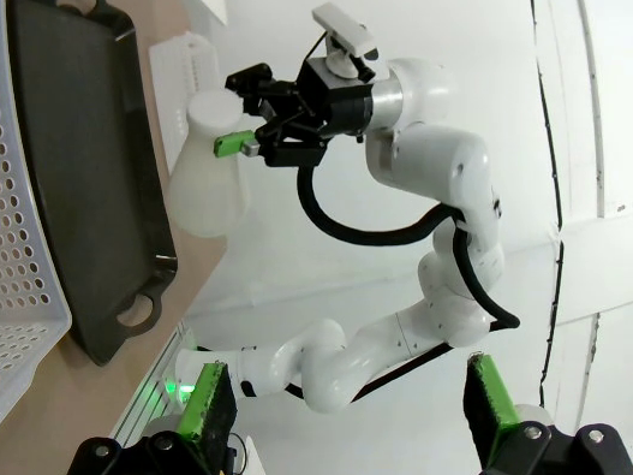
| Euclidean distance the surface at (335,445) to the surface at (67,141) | 1.9 m |
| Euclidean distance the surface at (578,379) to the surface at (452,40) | 1.6 m |
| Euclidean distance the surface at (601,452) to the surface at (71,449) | 0.4 m |
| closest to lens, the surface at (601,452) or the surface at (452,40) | The surface at (601,452) |
